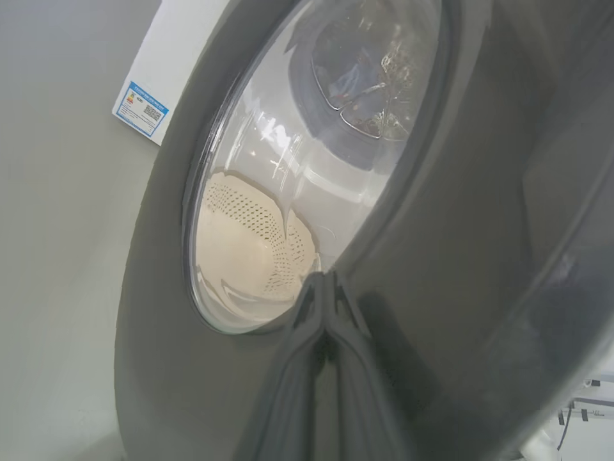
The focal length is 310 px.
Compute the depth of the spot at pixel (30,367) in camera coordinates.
About 46.5 cm.

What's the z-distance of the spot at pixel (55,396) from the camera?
About 47.9 cm.

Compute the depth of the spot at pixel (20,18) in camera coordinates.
About 55.9 cm.

